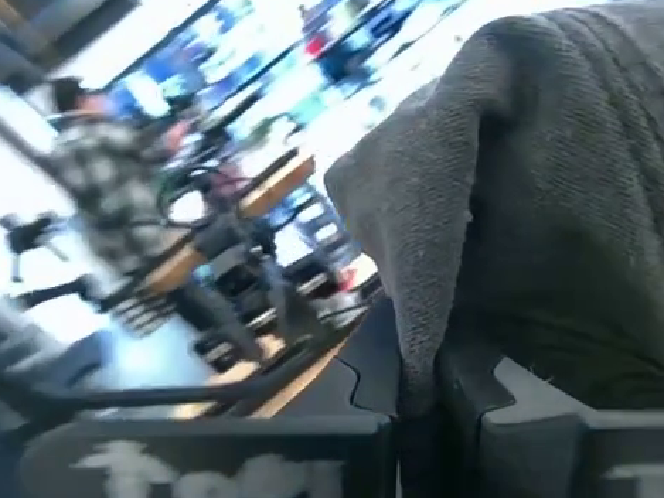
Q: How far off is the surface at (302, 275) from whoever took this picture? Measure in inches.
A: 21.7 in
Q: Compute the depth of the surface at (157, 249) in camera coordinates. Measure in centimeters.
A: 201.0 cm
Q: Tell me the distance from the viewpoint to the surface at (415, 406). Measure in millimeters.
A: 79 mm
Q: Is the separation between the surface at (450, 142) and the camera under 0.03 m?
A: nope
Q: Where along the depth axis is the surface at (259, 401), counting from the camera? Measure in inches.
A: 29.9 in
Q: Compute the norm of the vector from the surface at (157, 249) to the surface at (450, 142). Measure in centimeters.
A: 207.0 cm
